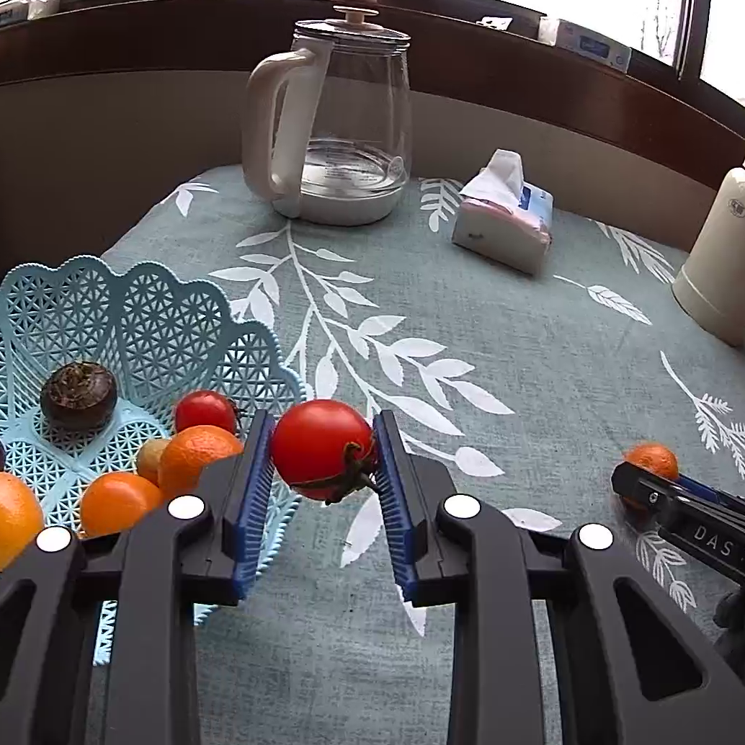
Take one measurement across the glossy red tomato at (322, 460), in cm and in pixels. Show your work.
Actual size ≈ 2.6 cm
Opposite edges: (322, 399), (322, 500)
Size in the image = 500 - 399 = 101 px
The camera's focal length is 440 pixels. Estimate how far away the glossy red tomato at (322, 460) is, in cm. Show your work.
Distance from the camera = focal length × actual size / size in the image = 440 × 2.6 / 101 = 11.3 cm
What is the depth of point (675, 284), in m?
0.415
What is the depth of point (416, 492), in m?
0.085
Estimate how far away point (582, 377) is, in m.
0.282
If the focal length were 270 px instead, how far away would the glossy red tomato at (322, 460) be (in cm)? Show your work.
Distance from the camera = focal length × actual size / size in the image = 270 × 2.6 / 101 = 7.0 cm
